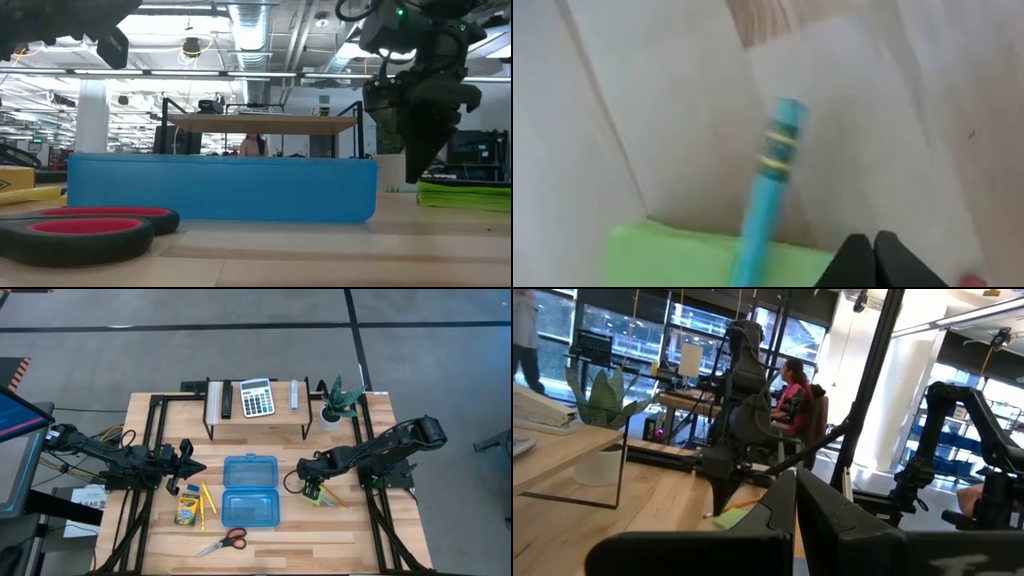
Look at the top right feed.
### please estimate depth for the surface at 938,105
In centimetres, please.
12.6 centimetres

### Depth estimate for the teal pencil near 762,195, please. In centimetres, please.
12.8 centimetres

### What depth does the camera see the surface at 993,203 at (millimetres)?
124 millimetres

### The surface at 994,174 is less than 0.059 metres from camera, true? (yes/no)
no

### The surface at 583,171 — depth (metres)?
0.144 metres

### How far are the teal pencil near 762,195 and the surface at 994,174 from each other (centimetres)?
6.5 centimetres

